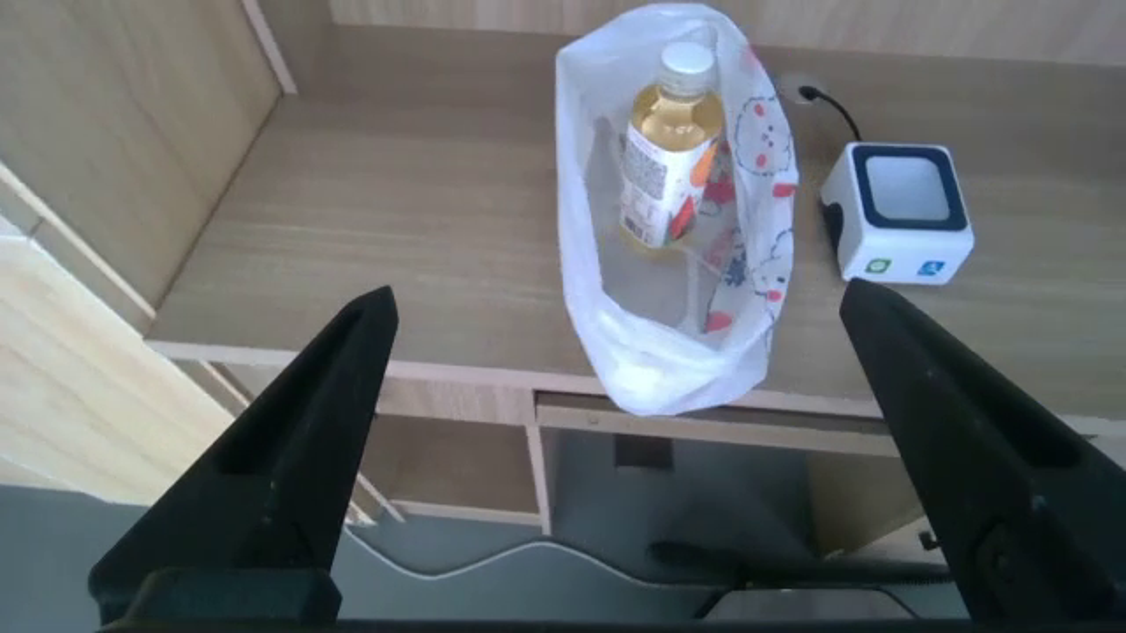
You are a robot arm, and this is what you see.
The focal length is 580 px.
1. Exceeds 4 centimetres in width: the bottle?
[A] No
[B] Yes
[B]
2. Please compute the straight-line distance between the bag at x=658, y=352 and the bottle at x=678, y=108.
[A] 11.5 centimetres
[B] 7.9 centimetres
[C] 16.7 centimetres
[C]
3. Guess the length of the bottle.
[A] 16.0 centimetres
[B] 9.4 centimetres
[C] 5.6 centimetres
[A]
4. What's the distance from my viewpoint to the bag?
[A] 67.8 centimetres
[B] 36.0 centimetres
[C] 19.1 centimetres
[B]
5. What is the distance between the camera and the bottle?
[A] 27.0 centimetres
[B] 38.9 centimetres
[B]
